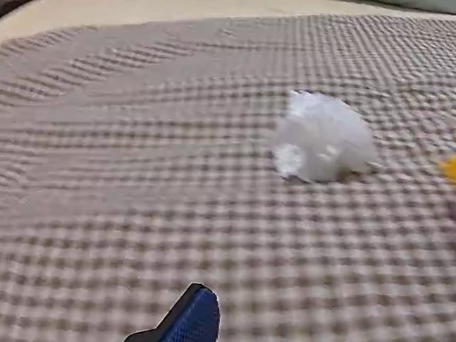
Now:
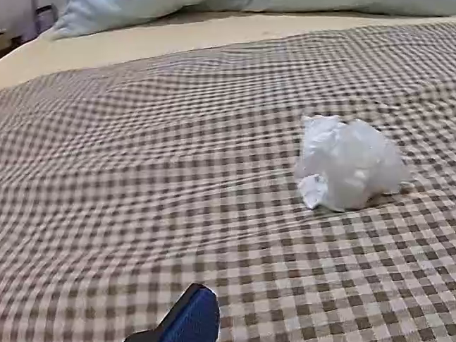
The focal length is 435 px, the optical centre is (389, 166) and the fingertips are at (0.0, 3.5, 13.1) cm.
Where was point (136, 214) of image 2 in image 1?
[124, 163]
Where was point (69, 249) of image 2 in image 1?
[59, 188]
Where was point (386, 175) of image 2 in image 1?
[355, 154]
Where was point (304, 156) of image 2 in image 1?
[283, 128]
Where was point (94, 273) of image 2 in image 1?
[79, 212]
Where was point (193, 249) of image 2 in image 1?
[169, 200]
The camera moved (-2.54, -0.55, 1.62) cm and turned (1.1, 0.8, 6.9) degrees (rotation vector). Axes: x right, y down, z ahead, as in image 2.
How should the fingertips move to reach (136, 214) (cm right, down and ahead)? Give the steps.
In image 1: (124, 163)
Lens distortion: too large to triangulate
Depth by eye ≈ 27.7 cm
Right of the camera ≈ -18.4 cm
Down from the camera ≈ 3.5 cm
From the fingertips = (right, down, depth) - fingertips = (-18.4, 3.5, 27.7) - (0.0, 3.5, 13.1) = (-18.4, 0.0, 14.6) cm
Between the fingers? no
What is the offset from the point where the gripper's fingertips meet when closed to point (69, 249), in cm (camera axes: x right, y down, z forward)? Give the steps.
In image 1: (59, 188)
Lens distortion: too large to triangulate
Depth by eye ≈ 23.7 cm
Right of the camera ≈ -22.1 cm
Down from the camera ≈ 5.8 cm
From the fingertips = (right, down, depth) - fingertips = (-22.1, 5.8, 23.7) - (0.0, 3.5, 13.1) = (-22.1, 2.3, 10.6) cm
Between the fingers? no
